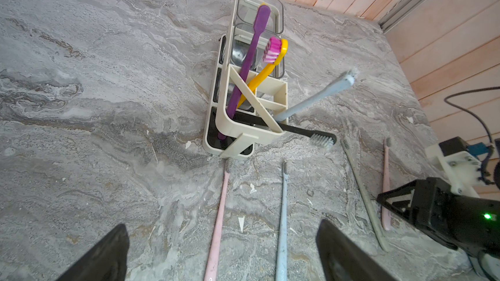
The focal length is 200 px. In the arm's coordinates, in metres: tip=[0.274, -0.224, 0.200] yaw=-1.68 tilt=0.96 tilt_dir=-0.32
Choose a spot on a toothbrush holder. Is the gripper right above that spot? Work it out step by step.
Toothbrush holder: pixel (250, 133)
Where the gripper would land: (181, 224)
Offset right in the image: about 0.058 m
Offset up in the image: about 0.086 m
Image right, in the arm's axes = (cos(yaw), sin(yaw)) = (cos(-1.68), sin(-1.68)) = (-0.109, -0.994)
Image up, in the arm's axes = (-sin(yaw), cos(yaw)) = (0.994, -0.109)
Move = offset right * image right + offset up * image up = 0.058 * (-0.109, -0.994) + 0.086 * (0.994, -0.109) = (0.079, -0.067) m
New position = tip + move = (0.274, -0.224) + (0.079, -0.067) = (0.353, -0.291) m
Length of the move = sqrt(0.079^2 + (-0.067)^2) = 0.104 m
Lined up (within 0.02 m)? 0.104 >= 0.02, so no
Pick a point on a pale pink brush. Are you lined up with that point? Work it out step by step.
Pale pink brush: pixel (220, 212)
Where the gripper would land: (181, 224)
Offset right in the image: about 0.050 m
Offset up in the image: about 0.013 m
Image right, in the arm's axes = (cos(yaw), sin(yaw)) = (cos(-1.68), sin(-1.68)) = (-0.109, -0.994)
Image up, in the arm's axes = (-sin(yaw), cos(yaw)) = (0.994, -0.109)
Move = offset right * image right + offset up * image up = 0.050 * (-0.109, -0.994) + 0.013 * (0.994, -0.109) = (0.007, -0.051) m
New position = tip + move = (0.274, -0.224) + (0.007, -0.051) = (0.281, -0.275) m
Length of the move = sqrt(0.007^2 + (-0.051)^2) = 0.051 m
Lined up (within 0.02 m)? 0.051 >= 0.02, so no
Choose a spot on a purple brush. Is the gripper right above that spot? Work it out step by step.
Purple brush: pixel (250, 60)
Where the gripper would land: (181, 224)
Offset right in the image: about 0.049 m
Offset up in the image: about 0.155 m
Image right, in the arm's axes = (cos(yaw), sin(yaw)) = (cos(-1.68), sin(-1.68)) = (-0.109, -0.994)
Image up, in the arm's axes = (-sin(yaw), cos(yaw)) = (0.994, -0.109)
Move = offset right * image right + offset up * image up = 0.049 * (-0.109, -0.994) + 0.155 * (0.994, -0.109) = (0.149, -0.066) m
New position = tip + move = (0.274, -0.224) + (0.149, -0.066) = (0.423, -0.290) m
Length of the move = sqrt(0.149^2 + (-0.066)^2) = 0.163 m
Lined up (within 0.02 m)? 0.163 >= 0.02, so no
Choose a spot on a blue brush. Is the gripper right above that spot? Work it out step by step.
Blue brush: pixel (282, 212)
Where the gripper would land: (181, 224)
Offset right in the image: about 0.147 m
Offset up in the image: about 0.013 m
Image right, in the arm's axes = (cos(yaw), sin(yaw)) = (cos(-1.68), sin(-1.68)) = (-0.109, -0.994)
Image up, in the arm's axes = (-sin(yaw), cos(yaw)) = (0.994, -0.109)
Move = offset right * image right + offset up * image up = 0.147 * (-0.109, -0.994) + 0.013 * (0.994, -0.109) = (-0.003, -0.148) m
New position = tip + move = (0.274, -0.224) + (-0.003, -0.148) = (0.271, -0.372) m
Length of the move = sqrt((-0.003)^2 + (-0.148)^2) = 0.148 m
Lined up (within 0.02 m)? 0.148 >= 0.02, so no
